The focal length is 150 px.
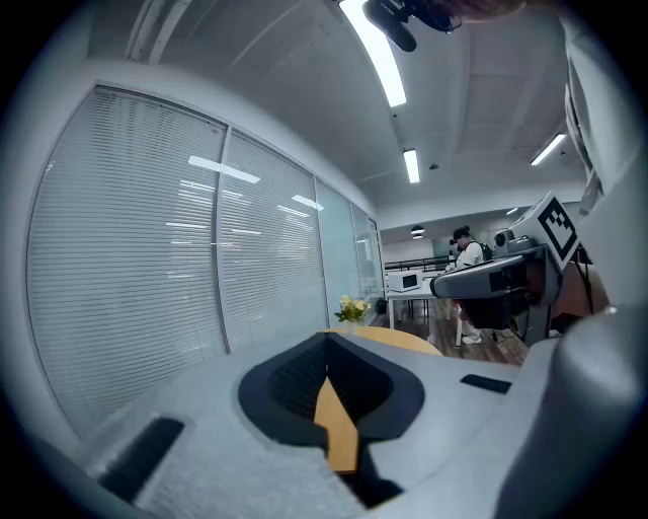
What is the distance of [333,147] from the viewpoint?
2.31 meters

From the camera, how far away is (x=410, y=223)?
374.5 centimetres

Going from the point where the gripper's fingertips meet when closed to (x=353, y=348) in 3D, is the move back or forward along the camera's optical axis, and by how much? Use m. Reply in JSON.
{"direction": "back", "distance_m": 0.027}

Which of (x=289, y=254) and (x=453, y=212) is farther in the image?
(x=453, y=212)

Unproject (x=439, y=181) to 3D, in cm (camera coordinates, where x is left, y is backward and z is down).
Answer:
(-307.2, -326.6, -203.6)

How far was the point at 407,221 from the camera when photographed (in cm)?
378.1

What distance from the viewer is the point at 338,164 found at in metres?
2.44

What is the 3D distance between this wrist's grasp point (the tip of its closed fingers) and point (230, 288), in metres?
0.95

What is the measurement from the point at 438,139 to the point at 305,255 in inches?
137.63

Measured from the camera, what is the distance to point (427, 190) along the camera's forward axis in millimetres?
3447

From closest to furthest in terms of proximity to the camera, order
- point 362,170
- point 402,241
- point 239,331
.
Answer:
point 239,331 < point 362,170 < point 402,241

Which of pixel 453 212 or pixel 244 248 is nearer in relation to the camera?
pixel 244 248

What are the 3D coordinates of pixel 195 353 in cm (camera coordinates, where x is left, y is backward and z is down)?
(70.1, -60.1, 51.8)

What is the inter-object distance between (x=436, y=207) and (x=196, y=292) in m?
4.79

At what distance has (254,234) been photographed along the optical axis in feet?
3.39

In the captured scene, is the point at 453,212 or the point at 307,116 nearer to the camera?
the point at 307,116

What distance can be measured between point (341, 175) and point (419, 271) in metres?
2.00

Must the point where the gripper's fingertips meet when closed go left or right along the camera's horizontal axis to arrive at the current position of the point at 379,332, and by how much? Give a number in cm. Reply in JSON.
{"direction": "right", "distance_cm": 35.6}

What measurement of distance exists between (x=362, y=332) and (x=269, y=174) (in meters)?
1.46

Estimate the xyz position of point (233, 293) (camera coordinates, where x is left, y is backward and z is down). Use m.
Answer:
(0.567, -0.851, 0.220)

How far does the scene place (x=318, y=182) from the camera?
6.003ft

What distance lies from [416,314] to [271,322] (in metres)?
2.73

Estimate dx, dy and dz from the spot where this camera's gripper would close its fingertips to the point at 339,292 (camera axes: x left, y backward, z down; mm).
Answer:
(-181, -1812, 388)

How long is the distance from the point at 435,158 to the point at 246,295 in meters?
4.43

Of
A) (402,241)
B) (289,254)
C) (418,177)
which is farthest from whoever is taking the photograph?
(402,241)

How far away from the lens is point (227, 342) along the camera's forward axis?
0.75 metres

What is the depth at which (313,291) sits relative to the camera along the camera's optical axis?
1495 mm
